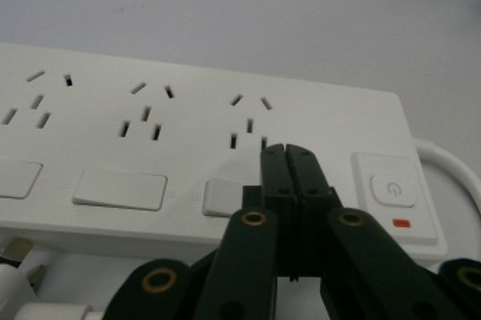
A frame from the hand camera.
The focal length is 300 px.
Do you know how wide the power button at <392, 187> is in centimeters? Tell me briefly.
I'd put it at 1.8 centimeters.
